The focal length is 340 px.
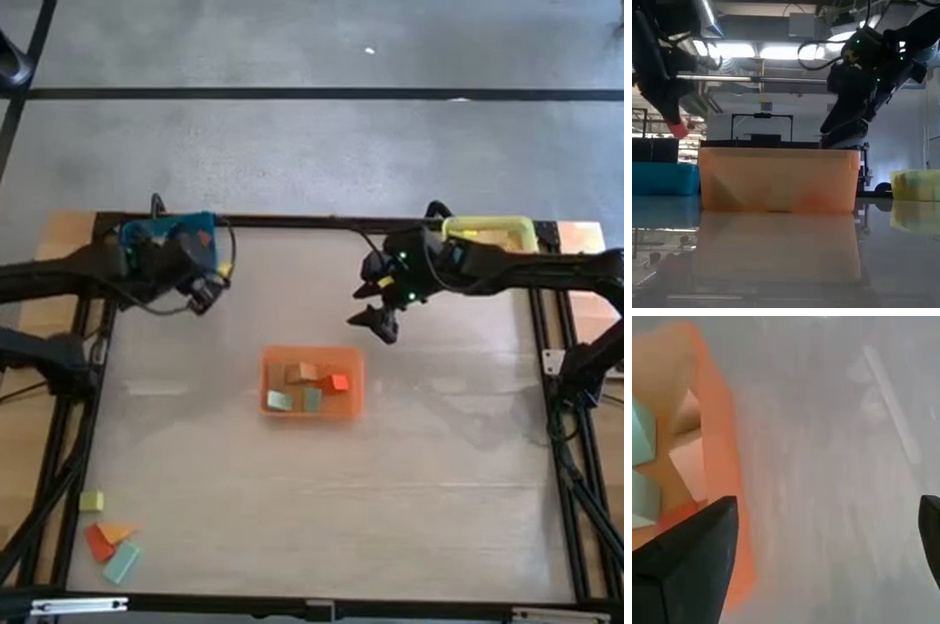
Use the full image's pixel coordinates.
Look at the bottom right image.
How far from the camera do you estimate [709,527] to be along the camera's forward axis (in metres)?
0.08

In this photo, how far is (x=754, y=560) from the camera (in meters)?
0.22

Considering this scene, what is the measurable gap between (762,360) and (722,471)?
0.12 m

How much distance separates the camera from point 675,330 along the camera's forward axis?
0.23m

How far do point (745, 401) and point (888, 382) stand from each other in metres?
0.11

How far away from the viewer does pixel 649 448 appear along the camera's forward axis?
0.27 meters

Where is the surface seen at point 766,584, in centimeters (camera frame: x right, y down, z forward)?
(-1.2, 7.1, 21.5)

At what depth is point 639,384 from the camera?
0.26 metres

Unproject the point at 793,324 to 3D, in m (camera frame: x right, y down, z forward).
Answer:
(0.007, -0.124, 0.288)

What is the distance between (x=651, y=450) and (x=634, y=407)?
0.04 metres

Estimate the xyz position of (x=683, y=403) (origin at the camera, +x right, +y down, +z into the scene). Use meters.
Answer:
(-0.073, -0.047, 0.243)

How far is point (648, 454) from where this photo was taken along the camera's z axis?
270 mm

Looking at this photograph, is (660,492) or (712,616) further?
(660,492)

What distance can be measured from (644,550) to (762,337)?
257mm

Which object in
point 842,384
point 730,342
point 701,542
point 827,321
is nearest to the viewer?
point 701,542

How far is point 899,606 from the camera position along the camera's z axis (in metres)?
0.19

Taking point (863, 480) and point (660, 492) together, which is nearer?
point (863, 480)

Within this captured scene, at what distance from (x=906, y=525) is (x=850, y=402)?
0.10 m

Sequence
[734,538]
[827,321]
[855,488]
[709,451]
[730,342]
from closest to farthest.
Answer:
[734,538], [709,451], [855,488], [827,321], [730,342]

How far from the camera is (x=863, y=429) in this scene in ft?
0.77

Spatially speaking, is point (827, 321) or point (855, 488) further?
point (827, 321)

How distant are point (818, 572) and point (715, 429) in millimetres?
109

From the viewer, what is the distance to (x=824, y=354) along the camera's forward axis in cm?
26.8
